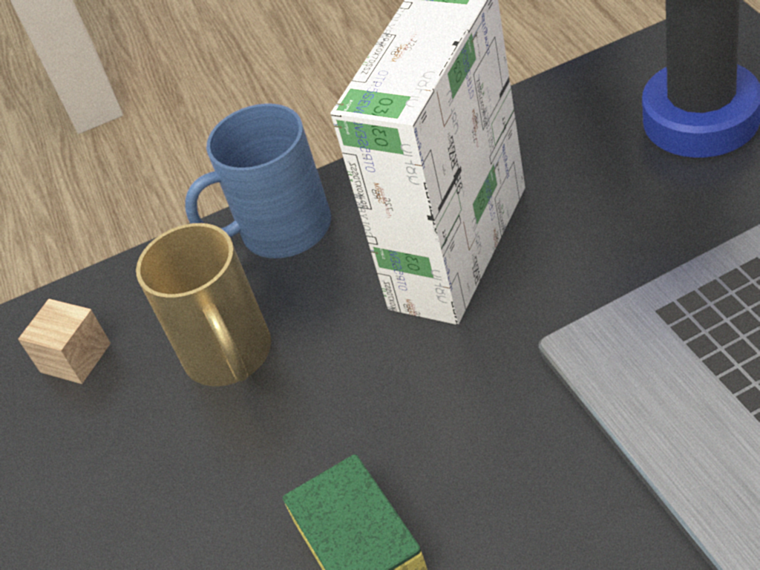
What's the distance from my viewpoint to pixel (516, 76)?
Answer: It's about 91.4 in away.
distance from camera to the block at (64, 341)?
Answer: It's about 36.5 in away.
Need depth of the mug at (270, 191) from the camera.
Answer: Looks like 37.4 in.
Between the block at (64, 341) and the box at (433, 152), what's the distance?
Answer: About 13.4 in.
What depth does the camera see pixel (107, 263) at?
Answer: It's roughly 41.1 in from the lens.
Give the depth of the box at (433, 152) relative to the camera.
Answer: Around 31.7 in.
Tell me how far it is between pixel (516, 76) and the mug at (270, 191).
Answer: Estimated: 57.4 in.
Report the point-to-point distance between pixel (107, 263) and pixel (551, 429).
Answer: Roughly 17.3 in in a straight line.
